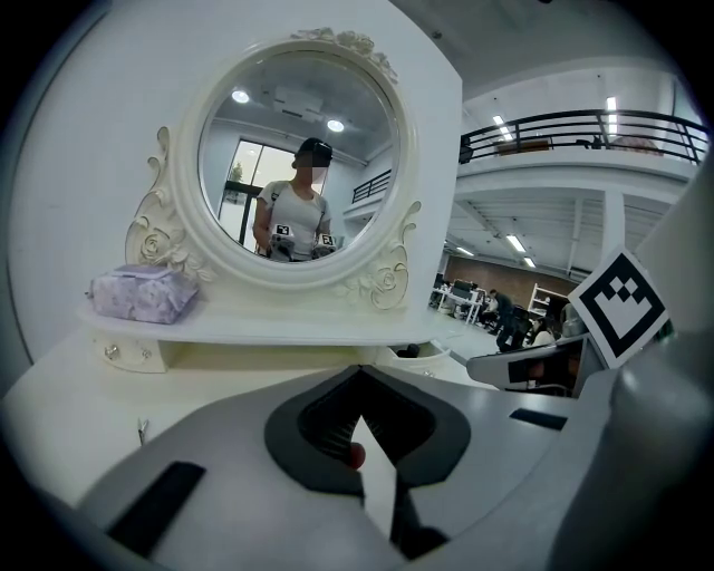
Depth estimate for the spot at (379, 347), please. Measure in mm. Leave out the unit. 340
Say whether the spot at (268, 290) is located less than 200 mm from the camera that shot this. no
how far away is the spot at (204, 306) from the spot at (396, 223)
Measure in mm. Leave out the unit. 444
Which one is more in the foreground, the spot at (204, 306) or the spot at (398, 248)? spot at (204, 306)
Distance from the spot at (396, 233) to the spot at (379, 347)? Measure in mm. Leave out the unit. 274
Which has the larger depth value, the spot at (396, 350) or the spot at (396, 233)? spot at (396, 233)
